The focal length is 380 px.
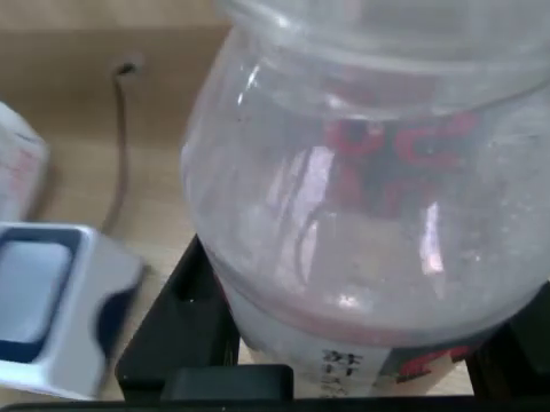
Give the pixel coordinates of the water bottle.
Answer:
(400,218)

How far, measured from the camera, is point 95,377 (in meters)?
0.279

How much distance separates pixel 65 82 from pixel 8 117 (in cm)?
15.6

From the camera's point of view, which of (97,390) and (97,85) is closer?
(97,390)

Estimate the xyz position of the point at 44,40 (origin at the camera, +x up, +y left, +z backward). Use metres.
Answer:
(0.237, 0.328, -0.559)

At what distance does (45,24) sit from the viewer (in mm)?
529

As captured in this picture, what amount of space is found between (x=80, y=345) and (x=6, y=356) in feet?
0.132

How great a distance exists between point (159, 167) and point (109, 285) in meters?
0.135

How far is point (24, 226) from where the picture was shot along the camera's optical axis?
0.950 ft

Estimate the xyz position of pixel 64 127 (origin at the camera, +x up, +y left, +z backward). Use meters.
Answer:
(0.091, 0.242, -0.453)

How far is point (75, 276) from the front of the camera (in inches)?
10.34

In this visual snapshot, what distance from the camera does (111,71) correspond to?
497 mm

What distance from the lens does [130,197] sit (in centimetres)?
37.1

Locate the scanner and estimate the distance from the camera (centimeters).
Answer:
(25, 299), 26.2 centimeters

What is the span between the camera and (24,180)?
0.374 m

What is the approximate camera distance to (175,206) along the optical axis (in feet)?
1.149

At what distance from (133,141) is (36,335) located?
225mm

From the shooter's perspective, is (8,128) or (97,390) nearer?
(97,390)

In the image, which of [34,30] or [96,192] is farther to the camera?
[34,30]
